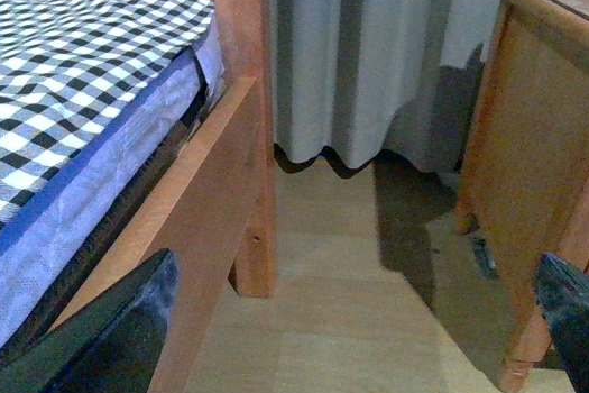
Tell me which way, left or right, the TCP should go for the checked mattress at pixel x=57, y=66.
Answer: left
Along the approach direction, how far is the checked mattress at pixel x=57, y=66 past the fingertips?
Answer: approx. 19.9 cm
